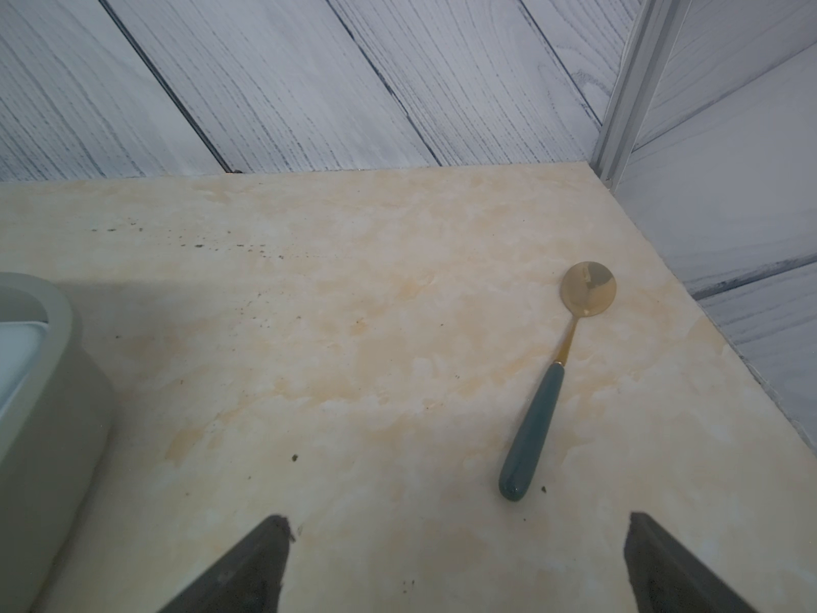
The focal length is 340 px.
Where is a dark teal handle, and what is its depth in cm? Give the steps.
Location: (528, 443)
Opposite edges: (508, 499), (554, 362)
Span in pixels = sqrt((554 - 508)**2 + (499 - 362)**2) = 145 px
Real span ~ 8.3 cm
Depth = focal length * real span / span in pixels = 340 * 8.3 / 145 = 19.5 cm
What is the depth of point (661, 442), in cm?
20.2
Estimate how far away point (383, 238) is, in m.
0.300
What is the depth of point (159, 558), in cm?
15.4
